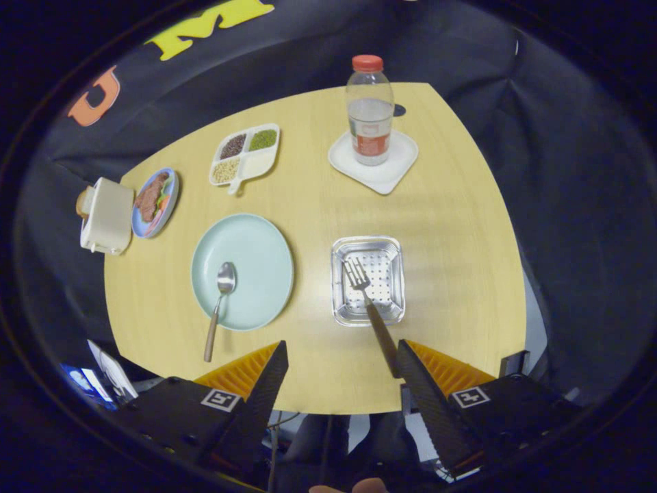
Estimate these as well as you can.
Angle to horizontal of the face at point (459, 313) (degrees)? 0°
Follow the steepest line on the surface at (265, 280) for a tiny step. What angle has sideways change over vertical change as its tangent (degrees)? 87°
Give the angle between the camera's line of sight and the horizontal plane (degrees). 72°
